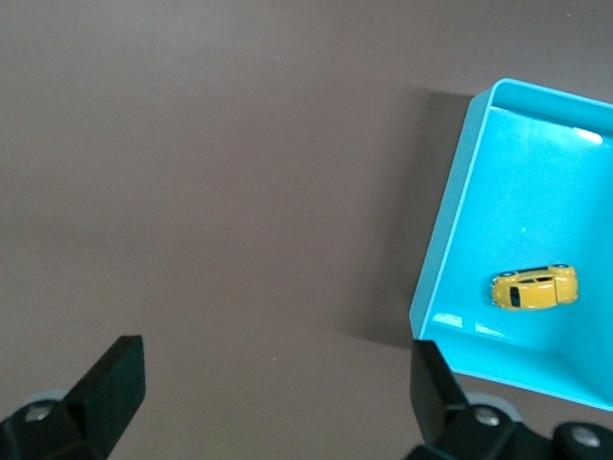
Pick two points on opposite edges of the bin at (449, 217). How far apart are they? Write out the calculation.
Actual size ≈ 32.0 cm
Edge pixels: (514, 385), (597, 101)
Apparent size = √((597 - 514)² + (385 - 101)²) = 296 px
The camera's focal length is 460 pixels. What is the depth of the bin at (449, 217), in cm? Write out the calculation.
Distance from the camera = focal length × actual size / apparent size = 460 × 32.0 / 296 = 49.7 cm
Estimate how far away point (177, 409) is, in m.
0.633
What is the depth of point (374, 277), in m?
0.598
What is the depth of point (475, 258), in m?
0.587
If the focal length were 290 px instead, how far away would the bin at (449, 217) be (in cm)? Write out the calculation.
Distance from the camera = focal length × actual size / apparent size = 290 × 32.0 / 296 = 31.4 cm
